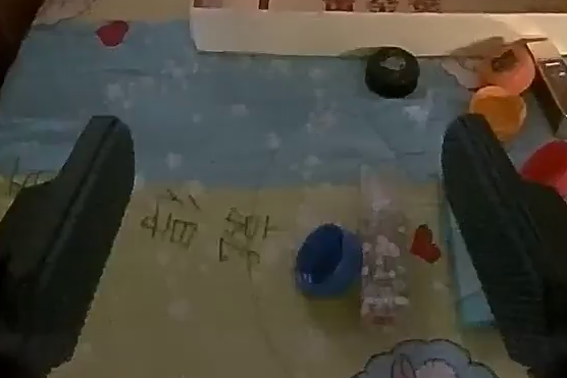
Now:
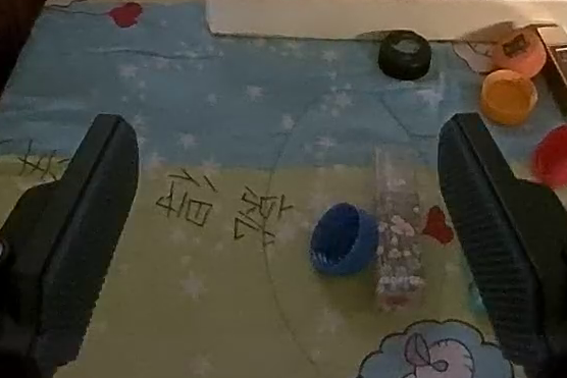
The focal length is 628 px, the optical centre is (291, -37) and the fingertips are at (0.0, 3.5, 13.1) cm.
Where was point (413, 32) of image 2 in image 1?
[401, 48]
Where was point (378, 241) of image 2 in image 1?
[363, 262]
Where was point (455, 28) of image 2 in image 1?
[444, 43]
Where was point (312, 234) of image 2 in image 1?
[297, 255]
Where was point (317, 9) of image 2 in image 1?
[304, 26]
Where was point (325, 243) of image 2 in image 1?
[310, 263]
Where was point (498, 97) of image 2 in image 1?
[486, 113]
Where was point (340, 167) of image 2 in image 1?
[326, 186]
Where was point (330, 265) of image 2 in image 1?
[315, 286]
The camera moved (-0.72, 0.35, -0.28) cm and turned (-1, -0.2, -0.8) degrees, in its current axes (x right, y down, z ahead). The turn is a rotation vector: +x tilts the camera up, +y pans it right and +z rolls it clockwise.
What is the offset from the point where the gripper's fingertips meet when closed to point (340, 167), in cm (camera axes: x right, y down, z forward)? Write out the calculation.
In image 1: (326, 186)
Lens distortion: small
Corrected for the turn = (326, 186) rotated by (1, 0.2, 0.8) degrees = (325, 174)
Disparity in x = 325 − 340 = -15 px
Pixels from centre = 325 − 291 = 34 px
Depth = (focal length × move right − pixels from centre × move ahead) / disparity = (628 × (-0.72) − 34 × (-0.28)) / (-15) = (-452.16 − (-9.52)) / (-15) = -442.64 / (-15) = 29.5 cm
Right of the camera ≈ 2.4 cm
Down from the camera ≈ 10.0 cm
Offset = (right, down, depth) − fingertips = (2.4, 10.0, 29.5) − (0.0, 3.5, 13.1) = (2.4, 6.5, 16.4) cm
Between the fingers? no
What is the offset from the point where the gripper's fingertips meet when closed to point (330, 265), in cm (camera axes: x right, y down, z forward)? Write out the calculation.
In image 1: (315, 286)
Lens distortion: too large to triangulate
Estimated depth ≈ 23.8 cm
Right of the camera ≈ 1.6 cm
Down from the camera ≈ 12.5 cm
Offset = (right, down, depth) − fingertips = (1.6, 12.5, 23.8) − (0.0, 3.5, 13.1) = (1.6, 9.0, 10.7) cm
Between the fingers? no
